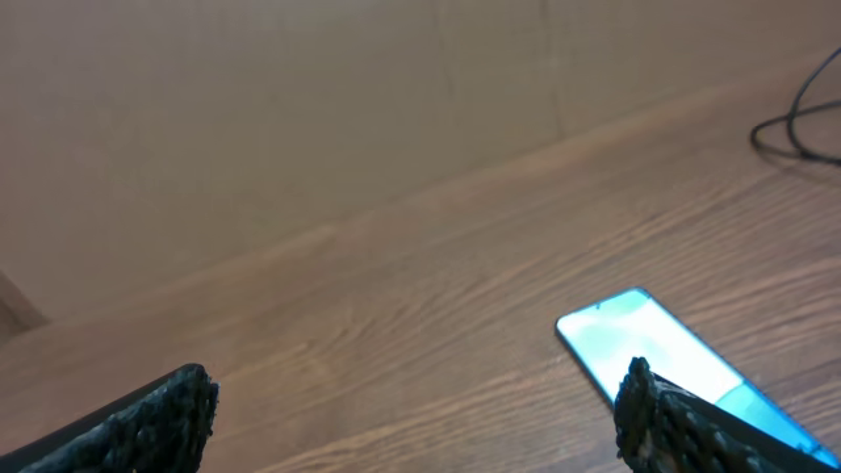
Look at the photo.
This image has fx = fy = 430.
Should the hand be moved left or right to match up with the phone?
Right.
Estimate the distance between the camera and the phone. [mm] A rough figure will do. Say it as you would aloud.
Three hundred seven millimetres.
